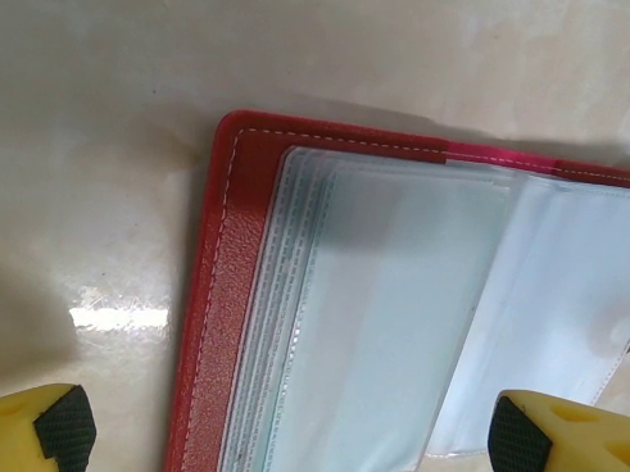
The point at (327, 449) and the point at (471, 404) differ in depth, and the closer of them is the point at (327, 449).
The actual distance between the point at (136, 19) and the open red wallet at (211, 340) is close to 0.064 m.
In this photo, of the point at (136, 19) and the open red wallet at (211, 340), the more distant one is the open red wallet at (211, 340).
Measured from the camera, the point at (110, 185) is 0.091 m away.
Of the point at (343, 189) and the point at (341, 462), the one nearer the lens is the point at (343, 189).
